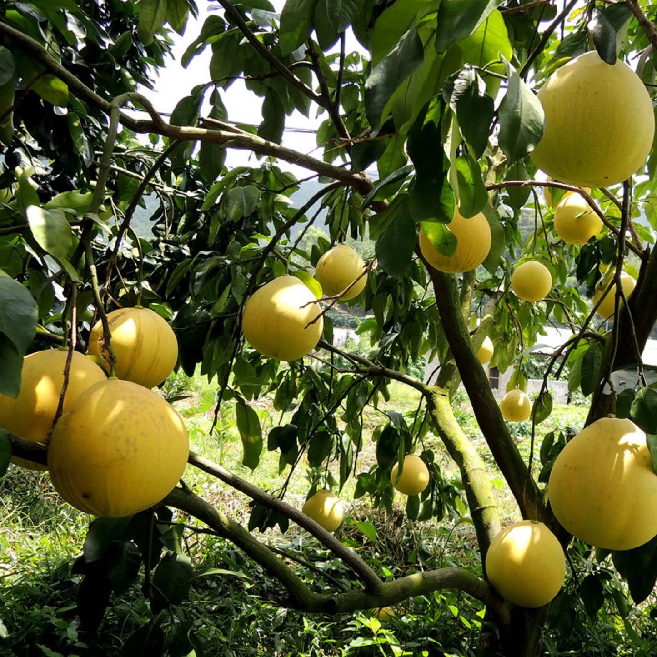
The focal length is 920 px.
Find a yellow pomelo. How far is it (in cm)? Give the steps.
Position in the image: (117, 449)
Edges: (58, 493), (174, 410)
Apparent size = √((174 − 58)² + (493 − 410)²) = 143 px
Actual size ≈ 16.2 cm
Depth = focal length × actual size ÷ apparent size = 920 × 16.2 ÷ 143 = 104.2 cm
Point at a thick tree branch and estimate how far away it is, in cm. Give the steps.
Position in the image: (484, 397)
Edges: (425, 261), (534, 518)
Apparent size = √((534 − 425)² + (518 − 261)²) = 279 px
Actual size ≈ 59.5 cm
Depth = focal length × actual size ÷ apparent size = 920 × 59.5 ÷ 279 = 196.2 cm
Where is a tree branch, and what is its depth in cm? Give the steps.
Position in the image: (294, 516)
Edges: (190, 452), (381, 582)
Apparent size = √((381 − 190)² + (582 − 452)²) = 231 px
Actual size ≈ 41.2 cm
Depth = focal length × actual size ÷ apparent size = 920 × 41.2 ÷ 231 = 164.1 cm
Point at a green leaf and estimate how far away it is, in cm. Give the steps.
Position in the image: (429, 167)
Edges: (426, 104), (428, 234)
Apparent size = √((428 − 426)² + (234 − 104)²) = 130 px
Actual size ≈ 14.4 cm
Depth = focal length × actual size ÷ apparent size = 920 × 14.4 ÷ 130 = 101.9 cm
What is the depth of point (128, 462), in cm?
104.6
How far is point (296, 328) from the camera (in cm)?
142.8
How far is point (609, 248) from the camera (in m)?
2.162
